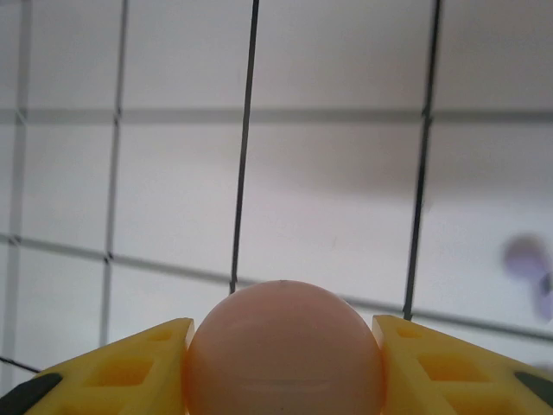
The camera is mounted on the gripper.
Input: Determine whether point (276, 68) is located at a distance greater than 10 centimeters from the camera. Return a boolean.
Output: True
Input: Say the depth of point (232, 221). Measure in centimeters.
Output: 20.5 centimeters
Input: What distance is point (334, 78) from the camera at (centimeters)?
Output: 18.3 centimeters
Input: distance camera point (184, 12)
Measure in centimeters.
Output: 21.5 centimeters
